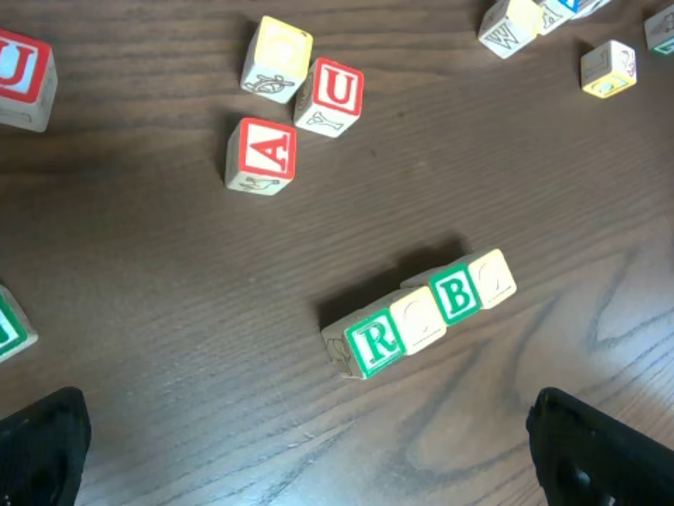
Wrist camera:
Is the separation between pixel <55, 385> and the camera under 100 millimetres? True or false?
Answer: False
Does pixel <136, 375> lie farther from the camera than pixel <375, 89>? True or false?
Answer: False
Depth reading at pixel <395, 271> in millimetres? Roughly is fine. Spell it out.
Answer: Two hundred ninety-one millimetres
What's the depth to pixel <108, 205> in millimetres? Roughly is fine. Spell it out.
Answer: Two hundred twenty-one millimetres
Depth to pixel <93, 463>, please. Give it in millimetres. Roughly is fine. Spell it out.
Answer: Two hundred millimetres
